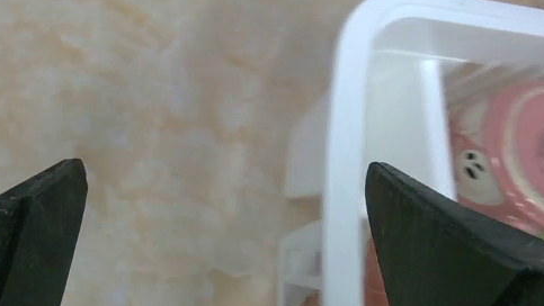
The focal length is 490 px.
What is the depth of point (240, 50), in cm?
38.1
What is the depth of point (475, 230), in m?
0.091
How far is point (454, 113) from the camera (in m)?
0.296
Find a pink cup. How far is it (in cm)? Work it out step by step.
Location: (534, 146)
Opposite edges: (527, 83), (540, 228)
Size in pixels = sqrt((540 - 527)^2 + (228 - 83)^2) = 146 px
Actual size: about 8.0 cm
Depth = focal length * actual size / size in pixels = 490 * 8.0 / 146 = 26.8 cm
